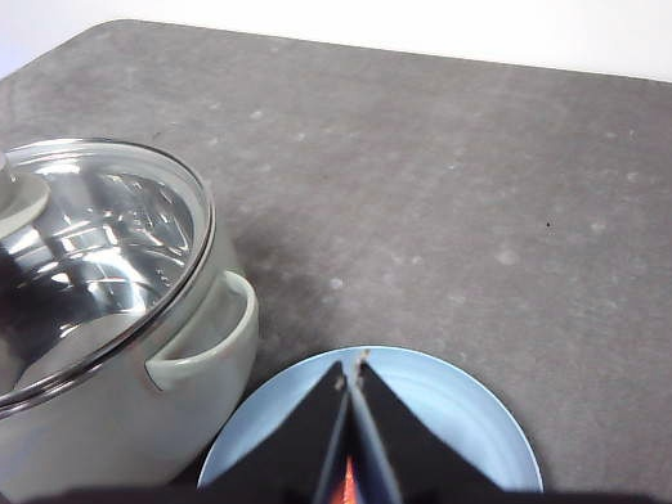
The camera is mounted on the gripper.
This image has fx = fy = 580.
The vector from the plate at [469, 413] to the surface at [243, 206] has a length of 12.2 inches.
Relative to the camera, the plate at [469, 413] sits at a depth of 14.8 inches.
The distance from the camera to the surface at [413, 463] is 3.3 inches.
